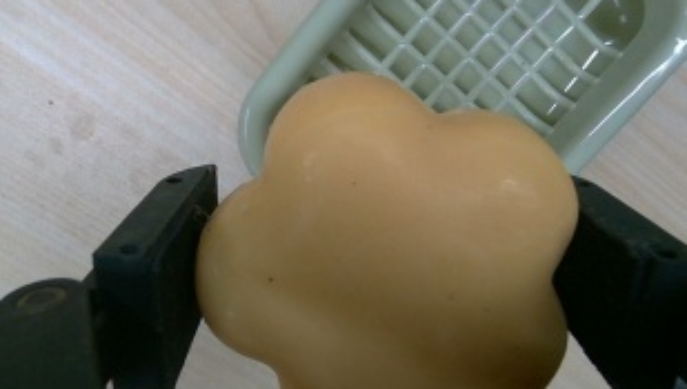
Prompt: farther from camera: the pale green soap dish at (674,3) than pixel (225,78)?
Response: No.

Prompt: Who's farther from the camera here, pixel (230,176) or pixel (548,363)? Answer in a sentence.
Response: Pixel (230,176) is farther.

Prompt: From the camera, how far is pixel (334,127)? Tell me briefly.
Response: Around 6.9 centimetres.

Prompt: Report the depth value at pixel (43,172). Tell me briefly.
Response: 16.1 centimetres.

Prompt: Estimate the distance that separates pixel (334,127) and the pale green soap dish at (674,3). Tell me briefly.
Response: About 11.8 centimetres.

